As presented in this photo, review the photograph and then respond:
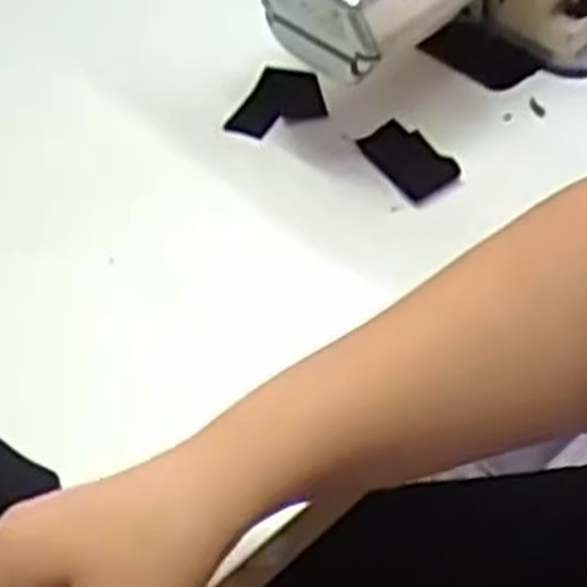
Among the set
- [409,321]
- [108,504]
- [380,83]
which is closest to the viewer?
[108,504]

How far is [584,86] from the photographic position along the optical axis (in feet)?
2.07

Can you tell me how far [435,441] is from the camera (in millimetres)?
411

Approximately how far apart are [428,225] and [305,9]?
14.4 centimetres

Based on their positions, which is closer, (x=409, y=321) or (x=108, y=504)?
(x=108, y=504)

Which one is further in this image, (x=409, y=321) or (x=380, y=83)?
(x=380, y=83)

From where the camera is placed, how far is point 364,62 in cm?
54.1

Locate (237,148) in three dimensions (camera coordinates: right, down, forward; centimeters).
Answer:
(-3.5, -9.0, 63.9)

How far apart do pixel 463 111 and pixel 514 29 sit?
8.9 cm

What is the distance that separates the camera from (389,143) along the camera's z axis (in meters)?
0.62

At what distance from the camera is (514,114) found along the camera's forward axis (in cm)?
62.2

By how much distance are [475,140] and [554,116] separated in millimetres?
51

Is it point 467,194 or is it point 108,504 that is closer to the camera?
point 108,504

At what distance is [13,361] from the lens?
43.74 inches

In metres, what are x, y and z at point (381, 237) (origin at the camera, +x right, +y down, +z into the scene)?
(0.052, -0.033, 0.608)

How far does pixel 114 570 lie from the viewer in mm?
356

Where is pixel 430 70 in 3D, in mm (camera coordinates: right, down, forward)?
(84, -137, 632)

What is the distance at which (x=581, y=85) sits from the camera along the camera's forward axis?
630mm

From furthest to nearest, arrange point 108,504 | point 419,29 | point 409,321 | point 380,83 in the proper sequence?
point 380,83
point 419,29
point 409,321
point 108,504

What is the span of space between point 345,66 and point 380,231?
10.4 centimetres

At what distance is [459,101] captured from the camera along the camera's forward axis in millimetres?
631

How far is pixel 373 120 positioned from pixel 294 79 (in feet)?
0.20

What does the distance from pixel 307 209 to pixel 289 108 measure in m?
0.07
